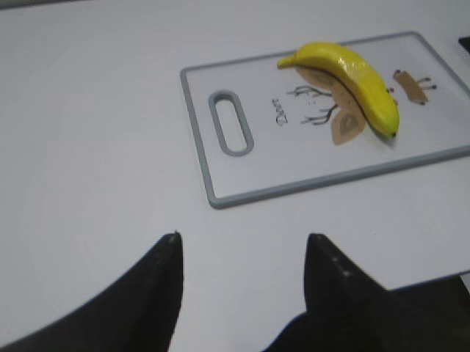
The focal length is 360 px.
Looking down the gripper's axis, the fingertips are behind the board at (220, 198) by 25.5 centimeters.
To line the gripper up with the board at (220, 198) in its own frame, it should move 2.1 centimeters left and 9.9 centimeters down.
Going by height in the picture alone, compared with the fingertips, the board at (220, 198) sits higher.
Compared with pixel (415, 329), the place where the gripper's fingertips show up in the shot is higher.
